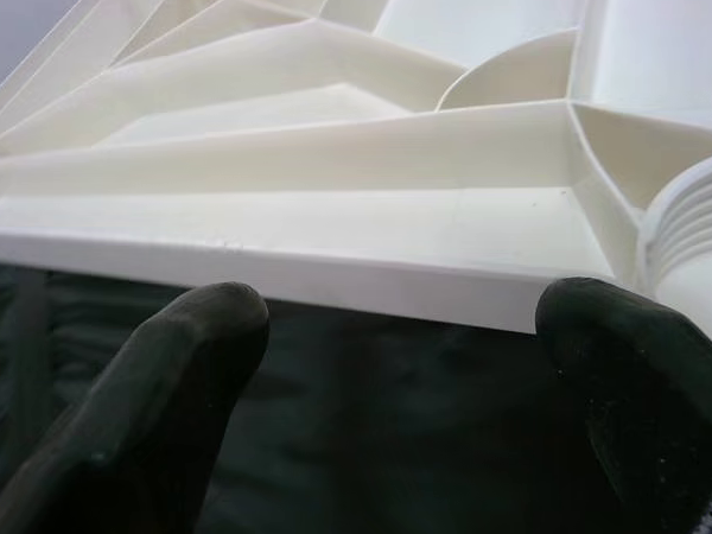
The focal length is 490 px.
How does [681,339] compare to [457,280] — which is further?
[457,280]

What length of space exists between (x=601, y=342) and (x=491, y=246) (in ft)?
0.164

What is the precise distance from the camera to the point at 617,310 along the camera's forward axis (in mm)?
72

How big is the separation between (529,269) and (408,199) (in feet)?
0.161

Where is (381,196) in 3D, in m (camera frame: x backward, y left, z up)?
(-0.146, -0.008, 0.021)

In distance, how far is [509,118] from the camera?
12.0 cm

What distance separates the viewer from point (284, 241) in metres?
0.146

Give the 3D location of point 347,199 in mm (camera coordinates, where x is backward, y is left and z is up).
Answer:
(-151, 3, 21)

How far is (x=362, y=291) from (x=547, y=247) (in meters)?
0.048

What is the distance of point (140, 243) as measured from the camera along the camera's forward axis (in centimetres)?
17.7

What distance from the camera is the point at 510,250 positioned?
0.389ft

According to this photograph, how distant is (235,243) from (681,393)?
120 millimetres

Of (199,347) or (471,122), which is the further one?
(471,122)

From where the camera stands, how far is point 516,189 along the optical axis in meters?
0.131

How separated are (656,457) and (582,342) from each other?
0.065 feet

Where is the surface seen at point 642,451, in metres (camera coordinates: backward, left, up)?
(-0.069, -0.042, -0.027)

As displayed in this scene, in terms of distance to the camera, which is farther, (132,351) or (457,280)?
(457,280)

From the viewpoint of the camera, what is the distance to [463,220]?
5.14 inches

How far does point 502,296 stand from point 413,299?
2.2cm

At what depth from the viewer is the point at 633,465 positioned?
2.82 inches

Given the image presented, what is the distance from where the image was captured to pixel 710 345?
6.3 centimetres
